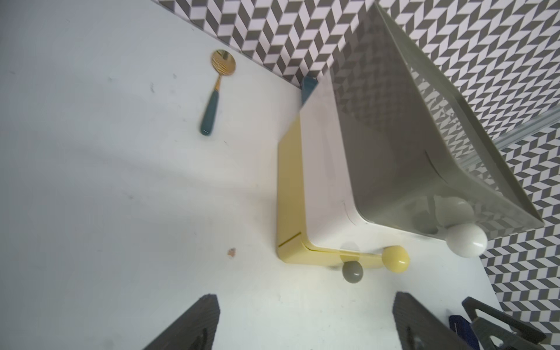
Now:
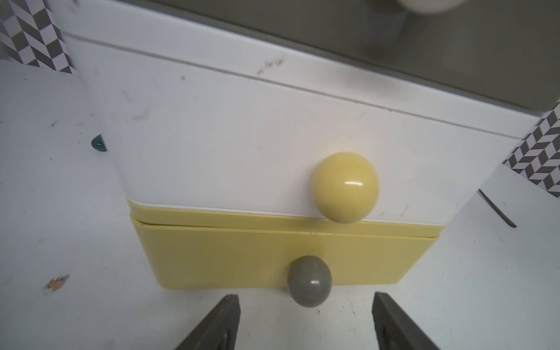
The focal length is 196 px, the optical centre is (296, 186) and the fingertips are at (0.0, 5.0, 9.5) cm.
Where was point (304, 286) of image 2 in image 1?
[351, 274]
